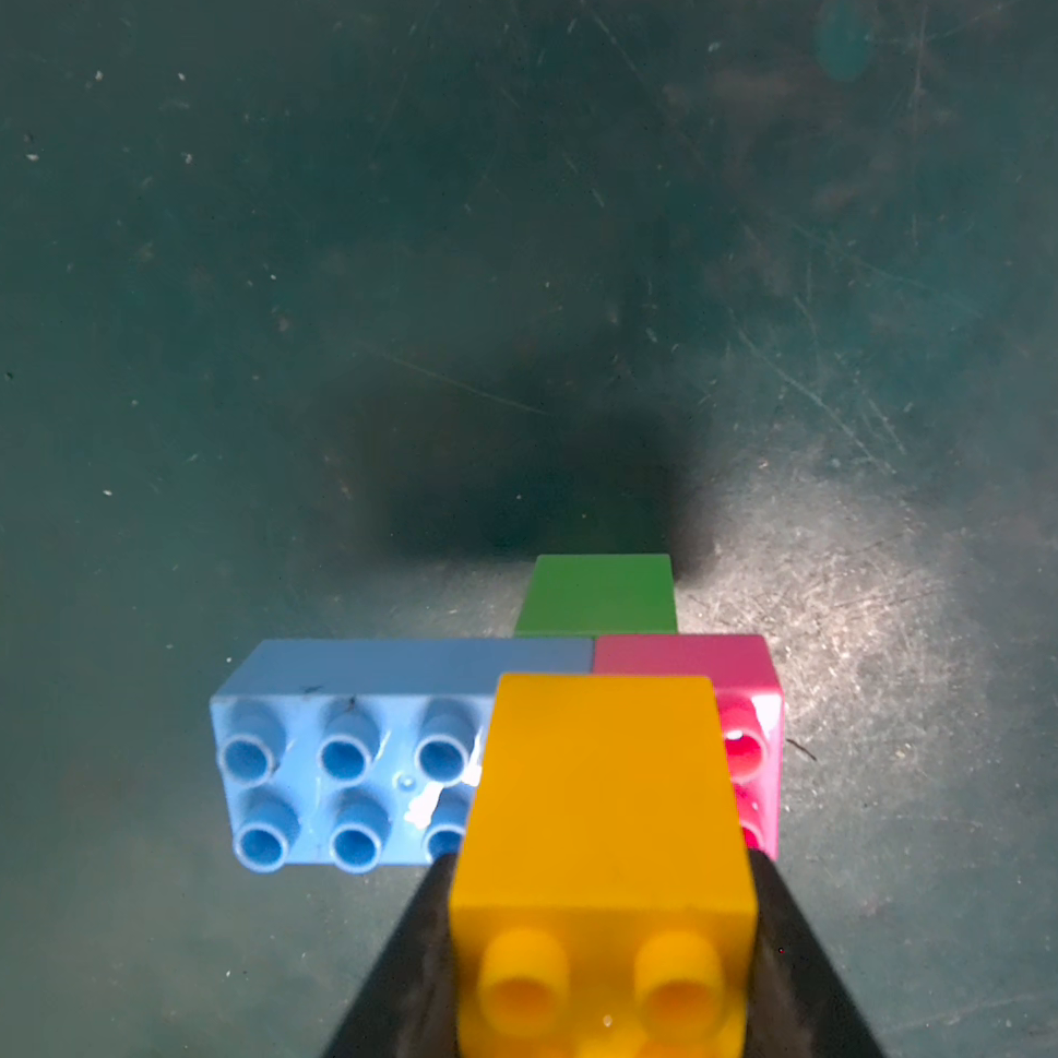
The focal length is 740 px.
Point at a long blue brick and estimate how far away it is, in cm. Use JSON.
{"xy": [349, 722], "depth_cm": 12.1}
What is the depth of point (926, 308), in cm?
16.0
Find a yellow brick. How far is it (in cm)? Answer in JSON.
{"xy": [604, 881], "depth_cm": 7.9}
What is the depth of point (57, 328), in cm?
17.4
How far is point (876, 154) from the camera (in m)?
0.154
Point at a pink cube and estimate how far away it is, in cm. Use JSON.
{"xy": [728, 658], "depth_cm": 12.8}
